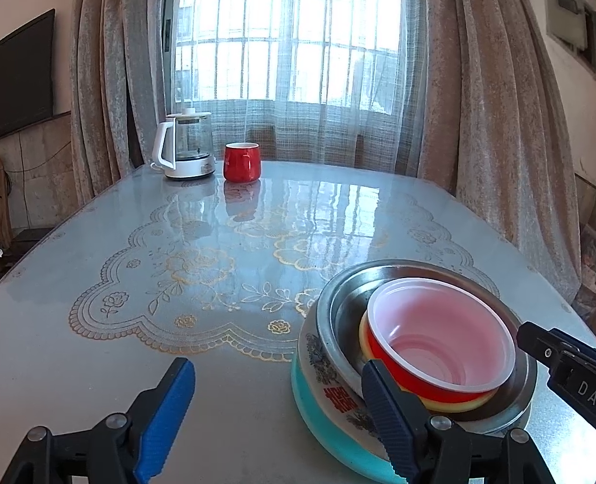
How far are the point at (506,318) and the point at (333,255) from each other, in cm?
Just about 25.3 centimeters.
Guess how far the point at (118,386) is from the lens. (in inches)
Roughly 7.3 inches.
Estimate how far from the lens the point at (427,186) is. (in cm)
It's roughly 87.9 centimeters from the lens.
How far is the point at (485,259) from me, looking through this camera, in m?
It's 0.470 meters away.
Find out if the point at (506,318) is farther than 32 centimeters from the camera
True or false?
false
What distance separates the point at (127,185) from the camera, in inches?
Approximately 25.8 inches.
